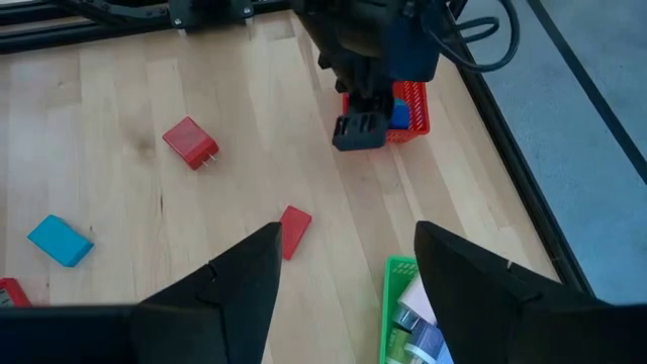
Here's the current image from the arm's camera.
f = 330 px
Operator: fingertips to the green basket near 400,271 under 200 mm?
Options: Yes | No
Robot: No
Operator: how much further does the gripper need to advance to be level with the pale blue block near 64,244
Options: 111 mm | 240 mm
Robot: 240 mm
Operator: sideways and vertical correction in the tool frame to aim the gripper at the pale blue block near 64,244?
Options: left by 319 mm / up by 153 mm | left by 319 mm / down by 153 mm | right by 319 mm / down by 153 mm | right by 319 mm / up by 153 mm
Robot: left by 319 mm / down by 153 mm
